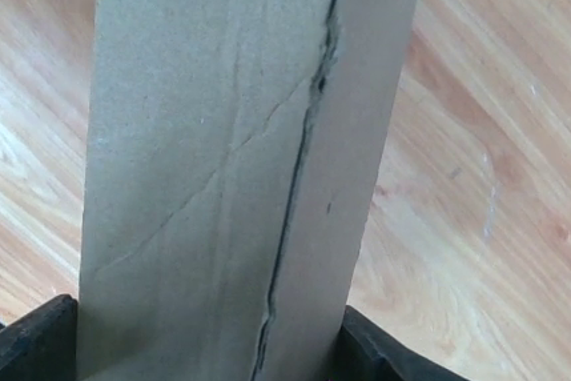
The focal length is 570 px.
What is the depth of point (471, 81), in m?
0.290
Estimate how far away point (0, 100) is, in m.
0.295
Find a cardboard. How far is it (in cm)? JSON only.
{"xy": [249, 64], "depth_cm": 11.2}
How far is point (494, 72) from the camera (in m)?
0.288
